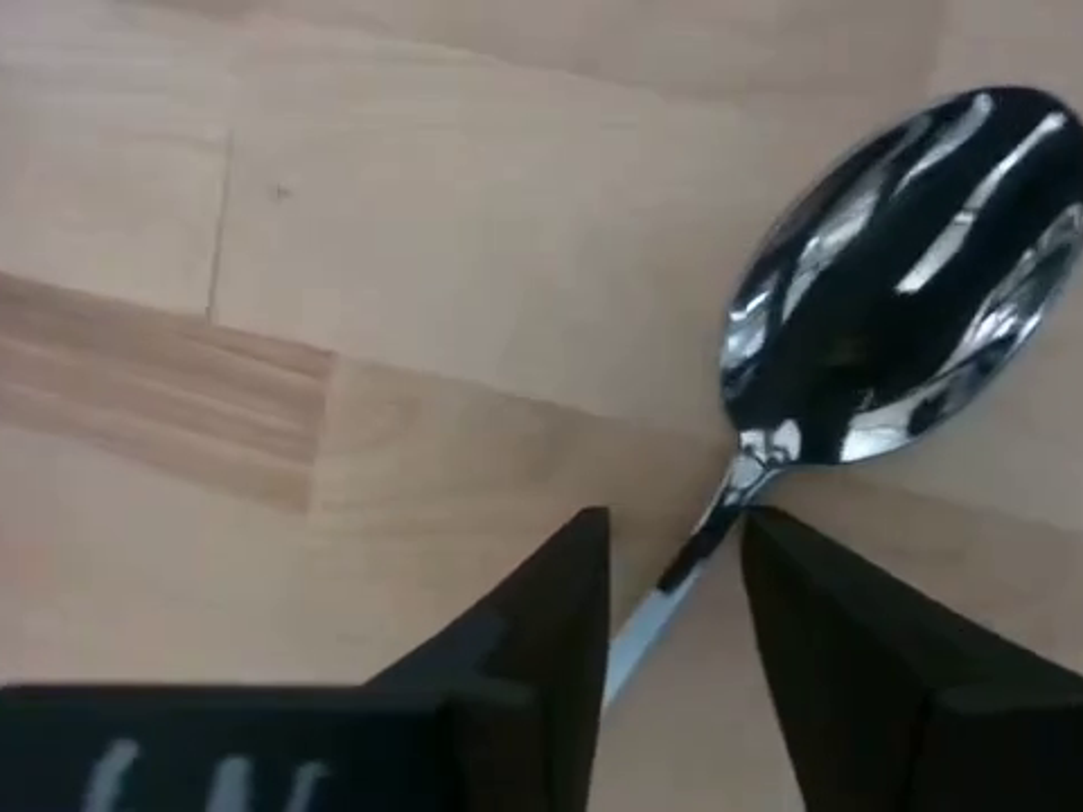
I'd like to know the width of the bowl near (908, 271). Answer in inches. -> 1.4
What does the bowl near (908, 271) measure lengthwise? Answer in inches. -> 2.3
